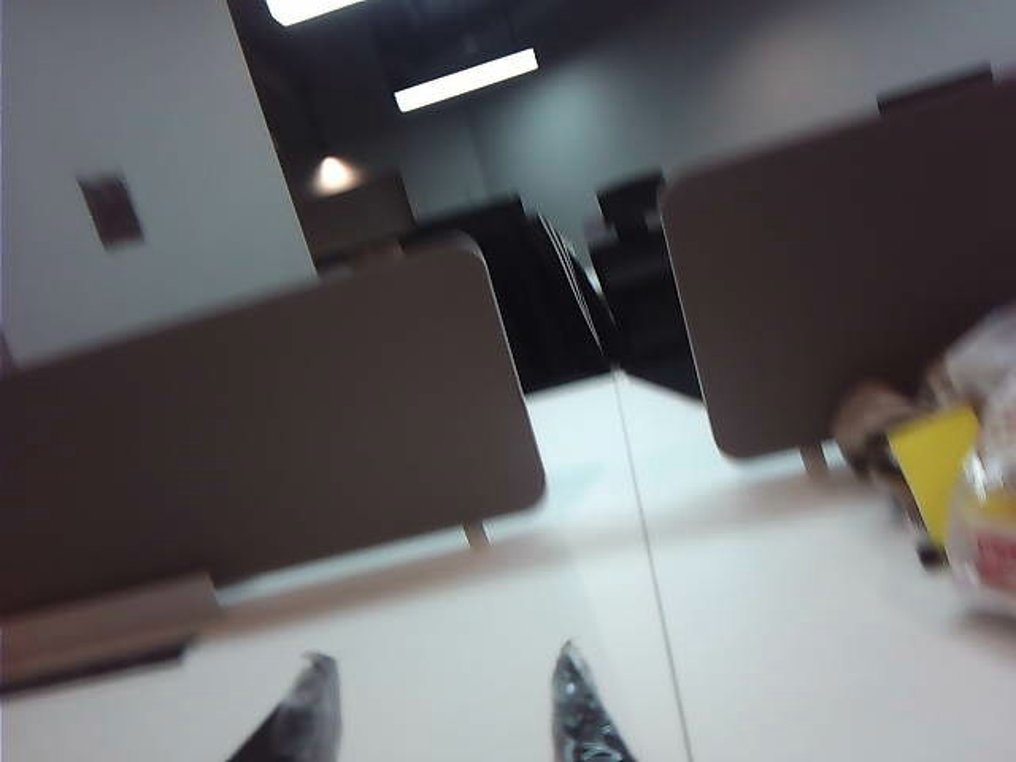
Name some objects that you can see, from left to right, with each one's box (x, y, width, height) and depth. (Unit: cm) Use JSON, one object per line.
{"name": "brown desk divider panel", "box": [0, 244, 545, 370], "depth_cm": 84.8}
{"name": "ceiling light", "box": [395, 49, 143, 64], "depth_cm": 522.2}
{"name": "black office chair", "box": [402, 197, 209, 197], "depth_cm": 283.3}
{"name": "black office chair", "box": [591, 173, 111, 225], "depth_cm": 294.8}
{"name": "brown desk divider panel", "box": [662, 83, 354, 374], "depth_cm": 75.6}
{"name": "yellow sticky note pad", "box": [889, 406, 90, 140], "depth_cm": 60.4}
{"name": "clear plastic bag", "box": [943, 305, 73, 101], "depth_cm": 60.3}

